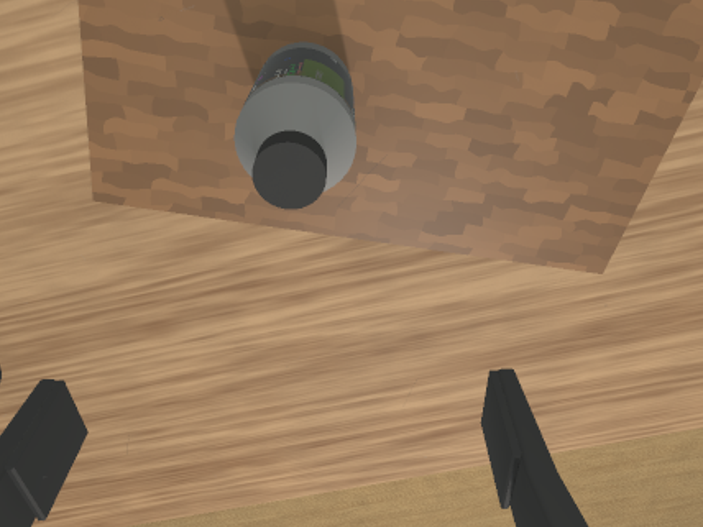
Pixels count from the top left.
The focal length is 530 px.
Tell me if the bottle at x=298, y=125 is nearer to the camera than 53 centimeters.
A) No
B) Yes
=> B) Yes
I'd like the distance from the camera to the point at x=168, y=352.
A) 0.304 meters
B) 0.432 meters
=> B) 0.432 meters
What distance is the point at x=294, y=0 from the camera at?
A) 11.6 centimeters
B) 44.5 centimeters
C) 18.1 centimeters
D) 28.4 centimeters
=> D) 28.4 centimeters
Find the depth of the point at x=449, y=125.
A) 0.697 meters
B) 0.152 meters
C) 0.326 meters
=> C) 0.326 meters
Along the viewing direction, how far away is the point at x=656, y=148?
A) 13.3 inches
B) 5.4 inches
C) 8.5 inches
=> A) 13.3 inches
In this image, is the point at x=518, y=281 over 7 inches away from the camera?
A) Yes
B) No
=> A) Yes
